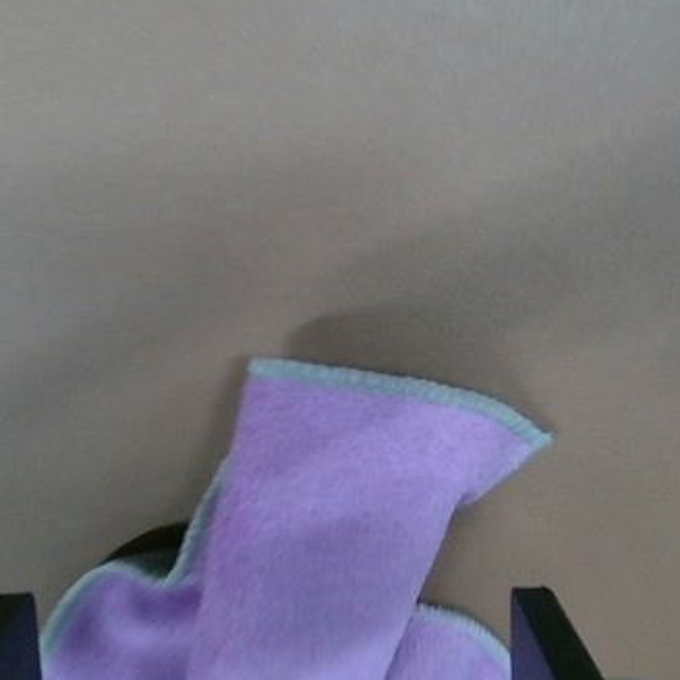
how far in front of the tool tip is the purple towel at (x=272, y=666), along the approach 4.4 centimetres in the pointing direction.
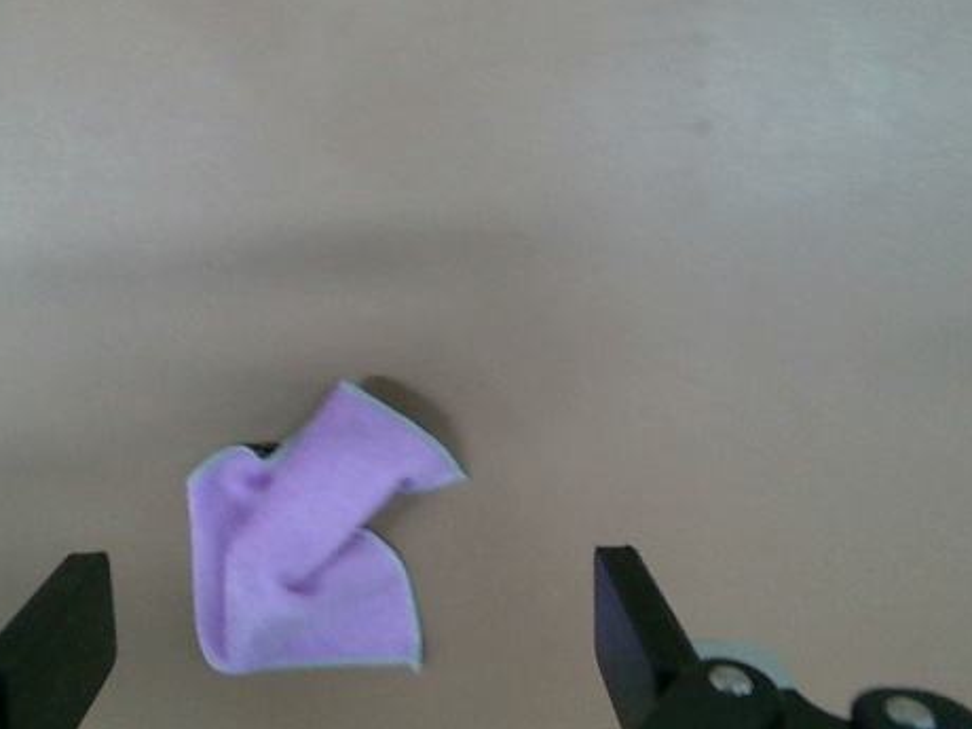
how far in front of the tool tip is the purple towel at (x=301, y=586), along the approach 29.9 centimetres in the pointing direction.
